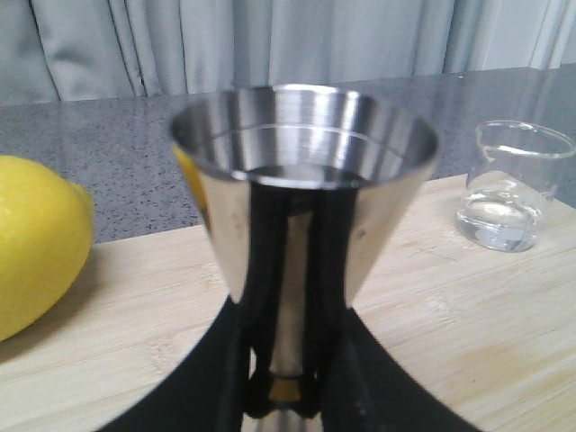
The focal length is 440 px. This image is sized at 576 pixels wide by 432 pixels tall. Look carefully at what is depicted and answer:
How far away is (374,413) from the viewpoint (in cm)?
6.6

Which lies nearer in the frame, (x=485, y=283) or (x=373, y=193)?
(x=373, y=193)

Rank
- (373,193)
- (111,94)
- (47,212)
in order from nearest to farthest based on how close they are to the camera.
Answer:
(373,193) → (47,212) → (111,94)

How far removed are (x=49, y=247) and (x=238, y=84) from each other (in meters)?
0.46

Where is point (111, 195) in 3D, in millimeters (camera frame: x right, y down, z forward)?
(-127, -2, 318)

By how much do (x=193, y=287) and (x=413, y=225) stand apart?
5.40 inches

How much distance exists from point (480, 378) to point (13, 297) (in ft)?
0.57

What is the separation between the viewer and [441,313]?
20.6 cm

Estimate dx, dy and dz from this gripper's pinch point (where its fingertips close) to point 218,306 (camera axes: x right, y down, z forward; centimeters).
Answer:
(-3.1, 1.6, 8.4)

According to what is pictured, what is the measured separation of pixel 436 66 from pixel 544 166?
0.54 m

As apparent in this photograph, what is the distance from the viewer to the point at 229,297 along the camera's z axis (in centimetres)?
9.6

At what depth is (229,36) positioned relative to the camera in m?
0.54

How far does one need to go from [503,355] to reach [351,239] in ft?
0.51

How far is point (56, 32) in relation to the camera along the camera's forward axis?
0.47 m

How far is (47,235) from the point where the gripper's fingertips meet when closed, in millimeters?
99

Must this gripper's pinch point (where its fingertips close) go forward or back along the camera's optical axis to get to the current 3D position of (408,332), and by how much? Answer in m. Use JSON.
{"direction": "forward", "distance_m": 0.078}

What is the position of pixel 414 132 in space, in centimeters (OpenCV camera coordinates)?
(2.7, -1.4, 9.4)

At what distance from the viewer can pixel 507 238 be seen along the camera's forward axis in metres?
0.25

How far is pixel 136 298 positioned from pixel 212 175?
0.514 ft

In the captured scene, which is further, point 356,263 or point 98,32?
point 98,32

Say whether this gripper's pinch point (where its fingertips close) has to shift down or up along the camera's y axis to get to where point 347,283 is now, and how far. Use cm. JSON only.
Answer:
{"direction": "up", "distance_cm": 1.8}

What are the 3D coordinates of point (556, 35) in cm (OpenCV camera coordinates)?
(47.0, -28.5, 78.4)

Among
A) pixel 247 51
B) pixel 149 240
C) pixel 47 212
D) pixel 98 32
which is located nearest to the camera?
pixel 47 212

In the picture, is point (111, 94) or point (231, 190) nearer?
point (231, 190)

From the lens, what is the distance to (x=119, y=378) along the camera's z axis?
0.16 m

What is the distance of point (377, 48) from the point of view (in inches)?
25.69

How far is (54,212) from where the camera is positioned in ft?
0.54
